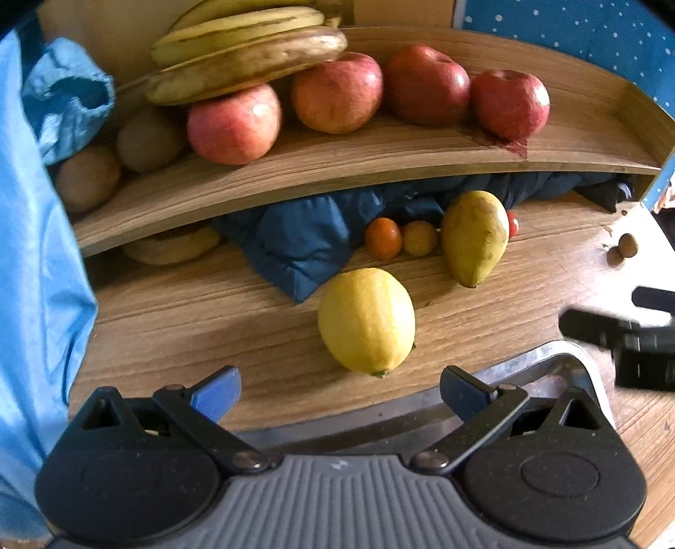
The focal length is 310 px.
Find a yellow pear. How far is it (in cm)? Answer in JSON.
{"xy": [474, 231], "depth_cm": 19.3}
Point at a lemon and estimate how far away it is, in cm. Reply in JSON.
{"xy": [366, 313], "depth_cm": 16.1}
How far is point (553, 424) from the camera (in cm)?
6.3
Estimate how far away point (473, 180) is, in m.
0.227
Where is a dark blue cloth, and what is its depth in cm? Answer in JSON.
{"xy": [298, 243], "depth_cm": 21.3}
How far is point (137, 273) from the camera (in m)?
0.239
